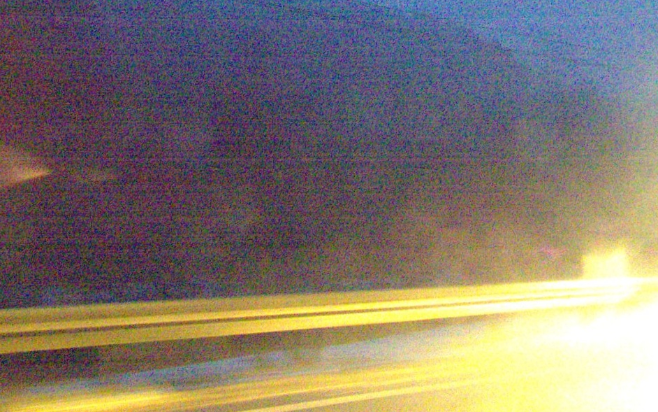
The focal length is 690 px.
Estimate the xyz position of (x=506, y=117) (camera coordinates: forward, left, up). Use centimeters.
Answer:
(5877, -1514, 722)

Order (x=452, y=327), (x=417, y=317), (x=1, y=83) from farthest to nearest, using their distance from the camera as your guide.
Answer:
1. (x=1, y=83)
2. (x=452, y=327)
3. (x=417, y=317)

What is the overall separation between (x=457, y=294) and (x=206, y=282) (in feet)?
8.98

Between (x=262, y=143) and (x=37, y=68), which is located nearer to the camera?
(x=37, y=68)

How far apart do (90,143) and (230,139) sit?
766 cm

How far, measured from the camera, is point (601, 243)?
6230cm

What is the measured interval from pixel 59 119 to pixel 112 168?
5142 mm

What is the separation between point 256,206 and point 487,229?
73.4 ft

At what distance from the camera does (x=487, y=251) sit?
5315cm

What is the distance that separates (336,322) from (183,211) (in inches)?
1183

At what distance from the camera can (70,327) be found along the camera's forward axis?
5094 mm

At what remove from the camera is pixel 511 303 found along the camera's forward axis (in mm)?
7353

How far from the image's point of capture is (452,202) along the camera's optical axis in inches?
2171

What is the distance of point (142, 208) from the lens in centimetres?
3583

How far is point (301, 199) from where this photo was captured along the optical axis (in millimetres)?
41643

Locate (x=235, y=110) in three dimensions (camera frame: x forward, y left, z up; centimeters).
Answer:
(3713, 502, 494)

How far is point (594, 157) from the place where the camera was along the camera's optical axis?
188ft

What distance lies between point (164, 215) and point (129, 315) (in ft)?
102

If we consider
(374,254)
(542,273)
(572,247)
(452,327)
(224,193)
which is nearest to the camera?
(542,273)

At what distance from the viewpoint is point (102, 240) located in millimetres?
38927

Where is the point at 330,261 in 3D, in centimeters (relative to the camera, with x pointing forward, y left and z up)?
(4506, -13, -354)

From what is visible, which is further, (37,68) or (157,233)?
(157,233)

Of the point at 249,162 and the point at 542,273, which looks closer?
the point at 542,273
